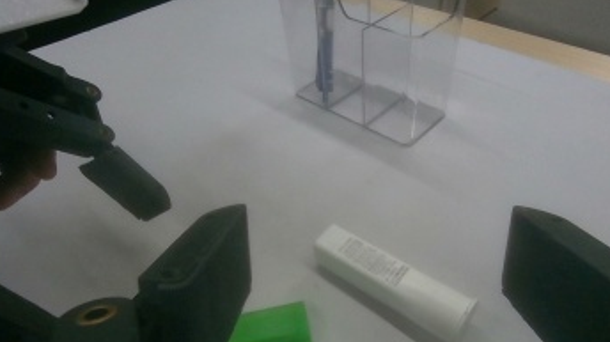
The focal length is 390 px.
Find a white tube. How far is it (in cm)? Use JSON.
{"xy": [430, 303], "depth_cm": 18.2}
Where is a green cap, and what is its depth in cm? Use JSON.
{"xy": [270, 334], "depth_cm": 18.5}
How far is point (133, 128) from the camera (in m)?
0.329
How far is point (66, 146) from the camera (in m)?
0.175
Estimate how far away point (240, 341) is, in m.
0.183
